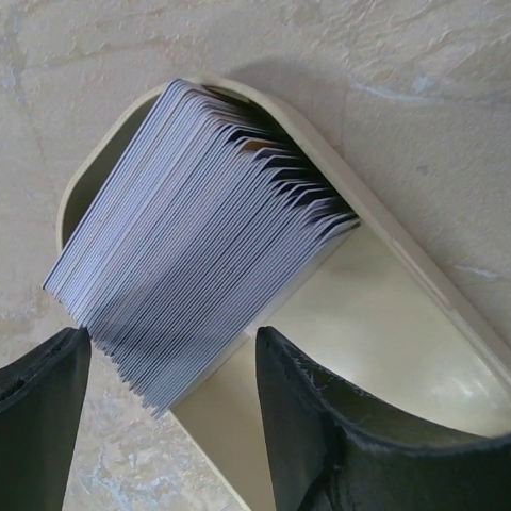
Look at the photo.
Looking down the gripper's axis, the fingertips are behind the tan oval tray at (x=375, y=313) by two centimetres.
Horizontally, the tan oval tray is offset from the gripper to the right.
